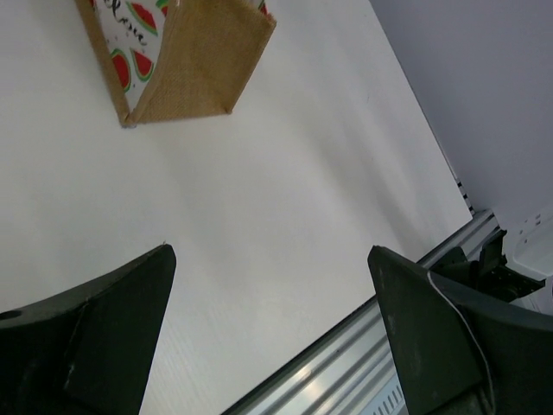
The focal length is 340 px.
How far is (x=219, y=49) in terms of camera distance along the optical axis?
31.8 centimetres

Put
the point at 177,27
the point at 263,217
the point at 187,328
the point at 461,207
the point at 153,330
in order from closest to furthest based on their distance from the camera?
the point at 153,330, the point at 177,27, the point at 187,328, the point at 263,217, the point at 461,207

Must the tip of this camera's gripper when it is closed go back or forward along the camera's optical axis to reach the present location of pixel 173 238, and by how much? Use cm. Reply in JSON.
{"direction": "forward", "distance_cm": 19.0}

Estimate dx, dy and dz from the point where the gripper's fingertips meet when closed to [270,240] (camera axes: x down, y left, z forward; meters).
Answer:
(0.017, 0.006, 0.255)

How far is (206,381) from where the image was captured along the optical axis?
31.6cm

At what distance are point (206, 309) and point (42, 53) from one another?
29.5 cm

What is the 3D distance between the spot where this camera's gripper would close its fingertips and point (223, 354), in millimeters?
227

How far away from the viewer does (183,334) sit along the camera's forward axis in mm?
317

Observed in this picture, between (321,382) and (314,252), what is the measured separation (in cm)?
15.3

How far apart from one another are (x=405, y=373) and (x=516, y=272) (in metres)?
0.42

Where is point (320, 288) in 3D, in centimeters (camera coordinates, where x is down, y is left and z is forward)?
(9.8, -5.3, 42.5)

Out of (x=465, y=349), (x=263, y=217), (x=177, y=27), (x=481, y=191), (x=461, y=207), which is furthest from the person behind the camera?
(x=481, y=191)

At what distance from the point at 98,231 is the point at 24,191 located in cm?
6.5

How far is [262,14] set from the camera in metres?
0.28

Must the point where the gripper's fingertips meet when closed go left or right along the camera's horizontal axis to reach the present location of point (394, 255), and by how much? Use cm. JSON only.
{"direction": "right", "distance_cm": 4.6}

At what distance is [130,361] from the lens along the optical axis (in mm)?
104

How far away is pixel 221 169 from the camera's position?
0.39 metres

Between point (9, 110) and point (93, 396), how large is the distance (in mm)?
309

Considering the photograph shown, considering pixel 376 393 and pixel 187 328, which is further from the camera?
pixel 376 393

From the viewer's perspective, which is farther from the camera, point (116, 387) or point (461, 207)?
point (461, 207)

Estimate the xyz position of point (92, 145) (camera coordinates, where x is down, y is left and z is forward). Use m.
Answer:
(-0.062, 0.178, 0.321)

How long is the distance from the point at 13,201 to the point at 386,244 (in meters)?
0.46

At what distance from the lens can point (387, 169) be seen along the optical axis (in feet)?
1.91

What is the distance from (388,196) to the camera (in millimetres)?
561

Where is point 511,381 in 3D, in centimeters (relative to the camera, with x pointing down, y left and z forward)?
(3.2, -4.4, 6.2)

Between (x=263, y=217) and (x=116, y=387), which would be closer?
(x=116, y=387)

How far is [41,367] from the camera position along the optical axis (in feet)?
0.21
